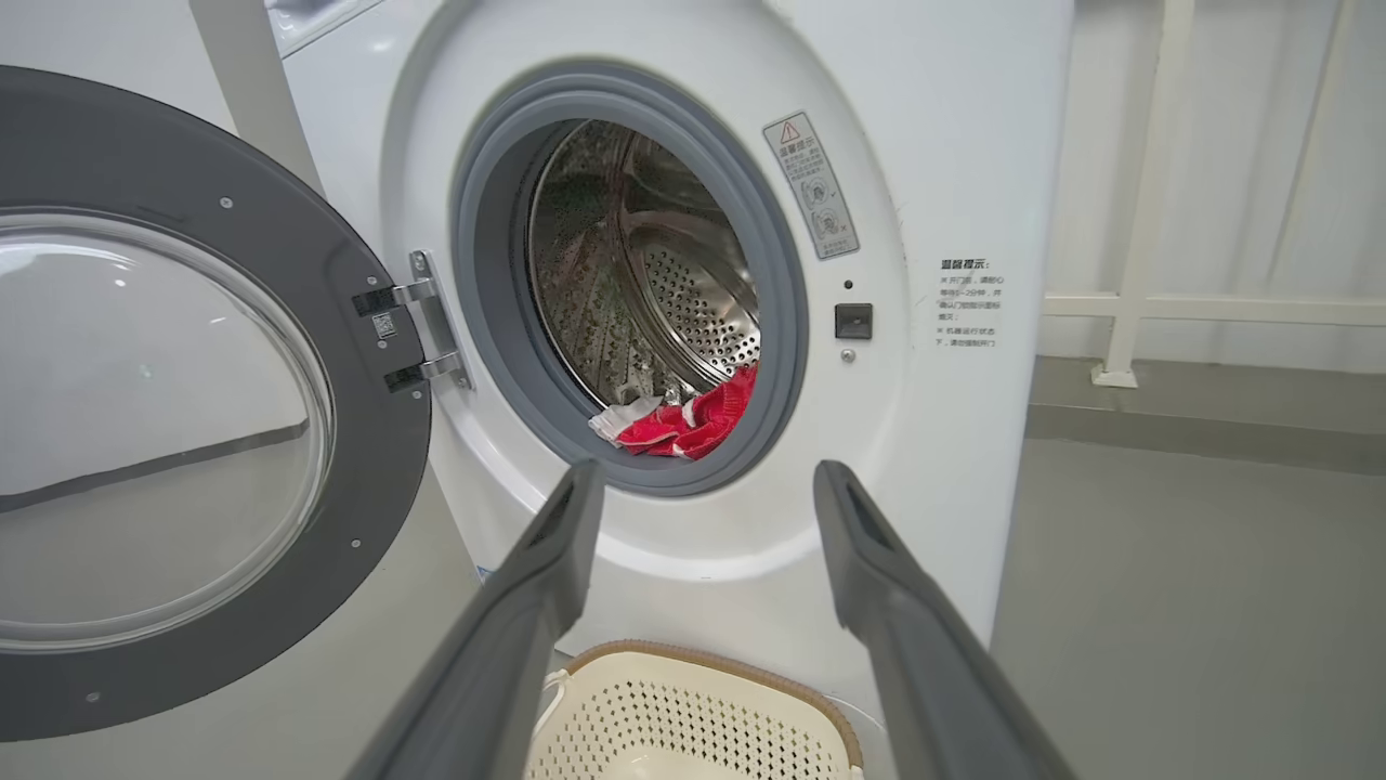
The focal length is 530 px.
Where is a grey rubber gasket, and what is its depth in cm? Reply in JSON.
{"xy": [565, 93], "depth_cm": 35.1}
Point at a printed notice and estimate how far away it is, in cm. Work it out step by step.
Position in the image: (969, 283)
Edges: (966, 348), (972, 259)
Size in the image = √((972 - 966)² + (348 - 259)²) = 89 px
Real size ≈ 4.7 cm
Distance = focal length × real size / size in the image = 530 × 4.7 / 89 = 28.0 cm
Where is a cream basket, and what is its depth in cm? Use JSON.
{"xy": [671, 713], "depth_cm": 53.5}
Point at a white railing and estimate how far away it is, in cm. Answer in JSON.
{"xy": [1128, 304], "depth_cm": 91.2}
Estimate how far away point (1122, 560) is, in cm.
68.8
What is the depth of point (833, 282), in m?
0.326
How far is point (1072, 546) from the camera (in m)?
0.724
